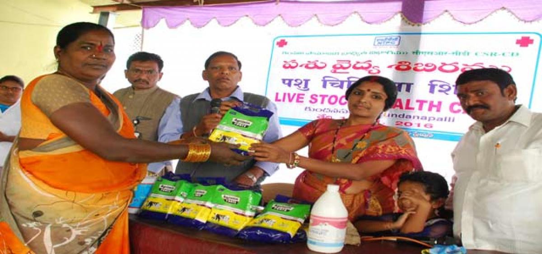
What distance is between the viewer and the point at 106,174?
1.76 metres

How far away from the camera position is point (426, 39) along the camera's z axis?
3816 mm

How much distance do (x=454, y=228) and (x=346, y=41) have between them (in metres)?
2.50

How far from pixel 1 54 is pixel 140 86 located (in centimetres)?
443

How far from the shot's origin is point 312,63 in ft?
14.1

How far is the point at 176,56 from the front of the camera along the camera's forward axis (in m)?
5.30

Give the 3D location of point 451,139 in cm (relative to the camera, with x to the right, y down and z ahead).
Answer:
(139, 10, 364)

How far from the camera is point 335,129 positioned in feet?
7.58

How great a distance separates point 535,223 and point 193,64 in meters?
3.97

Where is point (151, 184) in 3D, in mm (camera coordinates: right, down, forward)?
(-541, 262, 2150)

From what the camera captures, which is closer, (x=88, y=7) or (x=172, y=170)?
(x=172, y=170)

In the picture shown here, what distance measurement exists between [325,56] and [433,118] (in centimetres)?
110

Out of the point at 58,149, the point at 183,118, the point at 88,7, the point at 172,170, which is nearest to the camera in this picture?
the point at 58,149

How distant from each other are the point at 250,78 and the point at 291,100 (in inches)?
20.8

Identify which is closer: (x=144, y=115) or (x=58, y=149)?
(x=58, y=149)

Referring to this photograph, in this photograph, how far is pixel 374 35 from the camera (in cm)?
404

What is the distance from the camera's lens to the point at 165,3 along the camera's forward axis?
17.4 feet

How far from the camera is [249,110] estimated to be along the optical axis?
2121mm

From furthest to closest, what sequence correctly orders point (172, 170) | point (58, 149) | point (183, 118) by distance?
point (172, 170) → point (183, 118) → point (58, 149)

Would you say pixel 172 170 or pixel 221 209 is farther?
pixel 172 170

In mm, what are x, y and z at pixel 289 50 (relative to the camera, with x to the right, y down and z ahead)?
(176, -716, 4453)

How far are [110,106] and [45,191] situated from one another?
0.41 metres

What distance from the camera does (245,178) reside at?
271 cm
